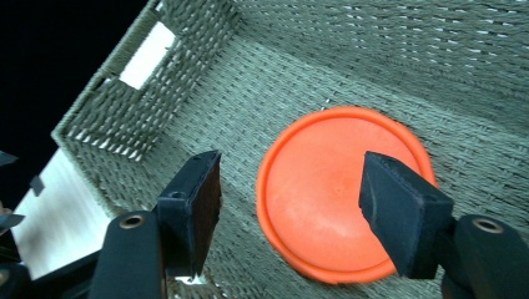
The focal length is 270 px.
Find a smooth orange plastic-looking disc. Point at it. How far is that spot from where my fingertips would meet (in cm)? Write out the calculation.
Where the fingertips would meet: at (285, 165), depth ≈ 11.2 cm
Smooth orange plastic-looking disc: at (339, 192), depth ≈ 23.3 cm
Ahead = object depth − fingertip depth = 23.3 − 11.2 = 12.1 cm
Right of the fingertips ≈ 5.6 cm
Down from the fingertips ≈ 3.0 cm
Total distance = √(ahead² + right² + down²) = √(12.1² + 5.6² + 3.0²) = 13.7 cm
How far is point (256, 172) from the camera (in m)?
0.29
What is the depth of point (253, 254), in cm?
26.2
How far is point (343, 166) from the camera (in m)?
0.24
